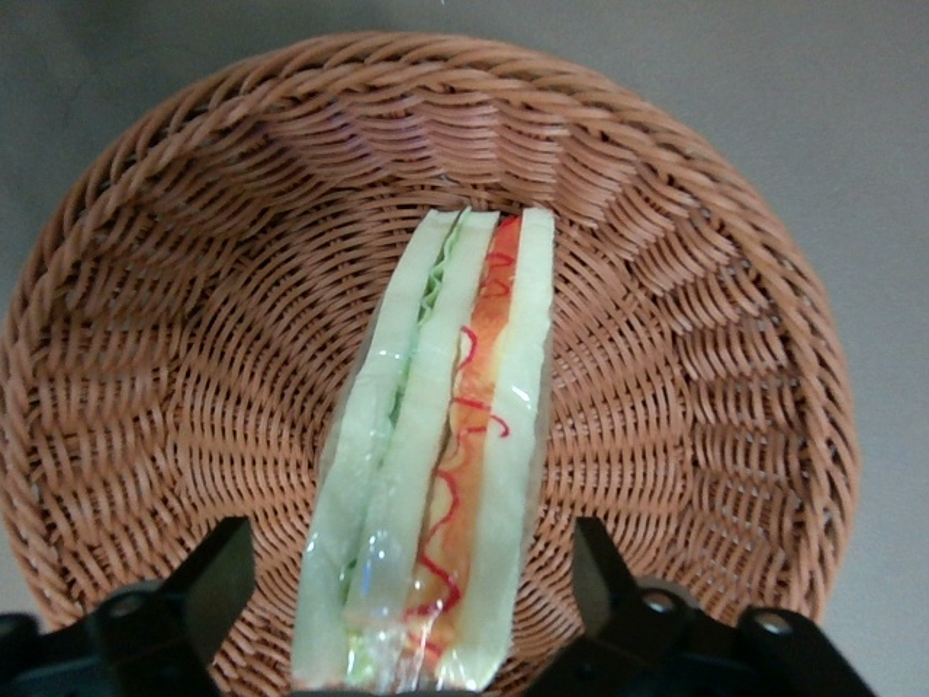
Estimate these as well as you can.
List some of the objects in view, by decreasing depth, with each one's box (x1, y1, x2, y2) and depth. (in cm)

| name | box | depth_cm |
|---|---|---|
| brown wicker basket | [0, 33, 858, 696] | 22.7 |
| wrapped sandwich | [292, 209, 554, 693] | 13.6 |

